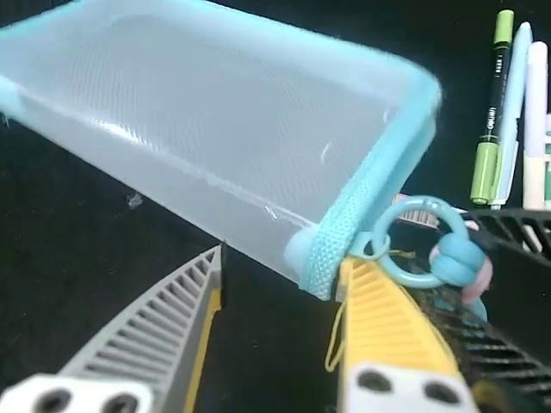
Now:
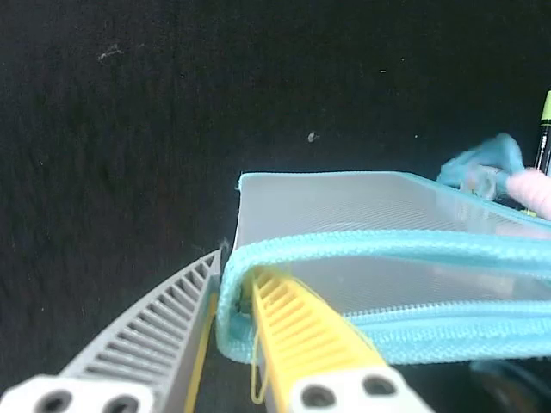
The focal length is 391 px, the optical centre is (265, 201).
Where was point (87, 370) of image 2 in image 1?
on the gripper
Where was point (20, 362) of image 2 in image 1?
out of view
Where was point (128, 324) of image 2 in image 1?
on the gripper
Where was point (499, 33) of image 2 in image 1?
out of view
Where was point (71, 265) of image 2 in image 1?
out of view
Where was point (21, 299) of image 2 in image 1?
out of view
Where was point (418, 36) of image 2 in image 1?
out of view
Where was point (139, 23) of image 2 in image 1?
out of view
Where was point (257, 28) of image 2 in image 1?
out of view
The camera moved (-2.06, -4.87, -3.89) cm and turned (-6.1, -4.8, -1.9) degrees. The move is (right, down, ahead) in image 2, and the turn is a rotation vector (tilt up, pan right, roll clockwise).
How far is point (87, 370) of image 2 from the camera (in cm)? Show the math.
Match in image 1: it moves with the camera, so can't triangulate
Depth by eye ≈ 8.0 cm
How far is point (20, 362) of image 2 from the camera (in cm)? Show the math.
Match in image 1: out of view, so can't triangulate
Depth by eye ≈ 29.7 cm
